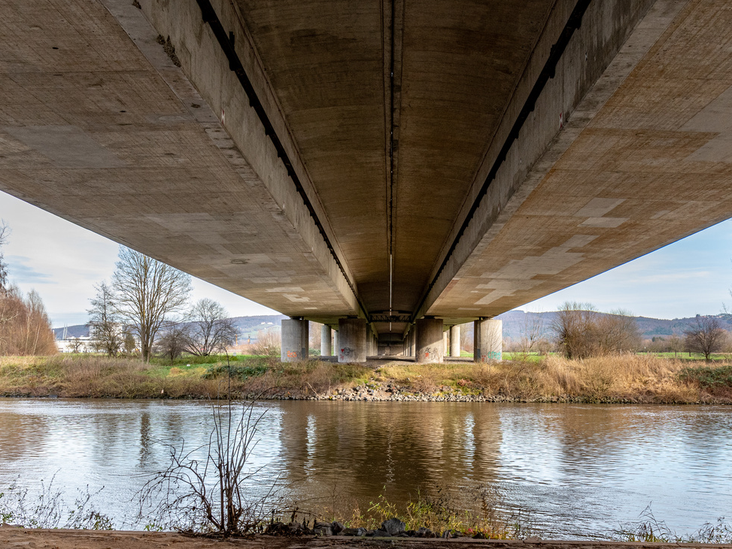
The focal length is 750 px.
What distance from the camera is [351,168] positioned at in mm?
14478

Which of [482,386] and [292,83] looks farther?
[482,386]

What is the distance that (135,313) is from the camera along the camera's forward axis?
54371 millimetres

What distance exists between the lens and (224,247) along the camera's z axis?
17.8m

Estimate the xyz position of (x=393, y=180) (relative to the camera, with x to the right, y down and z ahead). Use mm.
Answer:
(569, -1920, 15425)

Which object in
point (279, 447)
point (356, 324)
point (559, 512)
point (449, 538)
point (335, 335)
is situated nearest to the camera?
point (449, 538)

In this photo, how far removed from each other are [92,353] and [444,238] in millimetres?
38045

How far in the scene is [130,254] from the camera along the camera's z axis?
56485 millimetres

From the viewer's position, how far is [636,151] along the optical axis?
10.4 m

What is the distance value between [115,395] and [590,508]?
30.6 m

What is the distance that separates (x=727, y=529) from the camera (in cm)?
1062

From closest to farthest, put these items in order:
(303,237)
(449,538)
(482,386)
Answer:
(449,538)
(303,237)
(482,386)

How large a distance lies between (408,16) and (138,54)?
128 inches

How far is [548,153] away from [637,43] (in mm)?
2976

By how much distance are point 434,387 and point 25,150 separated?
2800 cm

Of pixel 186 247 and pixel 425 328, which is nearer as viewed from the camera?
pixel 186 247

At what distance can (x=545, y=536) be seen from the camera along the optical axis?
1003 centimetres

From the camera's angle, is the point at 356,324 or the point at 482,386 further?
the point at 356,324

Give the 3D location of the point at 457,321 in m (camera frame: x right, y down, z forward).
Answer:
(6.12, 3.15, 49.25)

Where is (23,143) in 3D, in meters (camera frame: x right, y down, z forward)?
(-4.61, -1.76, 10.29)

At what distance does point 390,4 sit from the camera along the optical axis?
8.47m

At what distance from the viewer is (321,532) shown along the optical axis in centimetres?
793

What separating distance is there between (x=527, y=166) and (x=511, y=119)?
1.01 m
